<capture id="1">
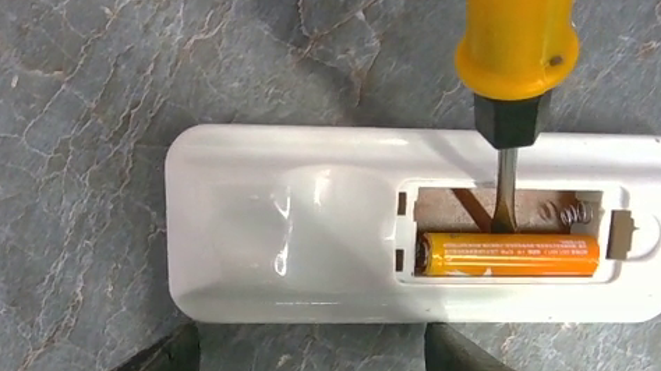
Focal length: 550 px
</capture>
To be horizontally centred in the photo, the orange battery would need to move left.
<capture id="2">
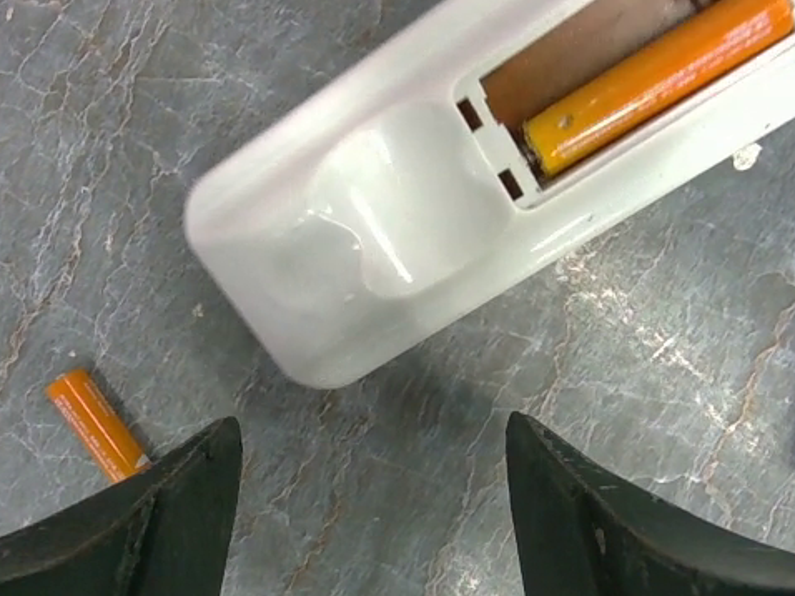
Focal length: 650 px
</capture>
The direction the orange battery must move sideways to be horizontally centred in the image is left.
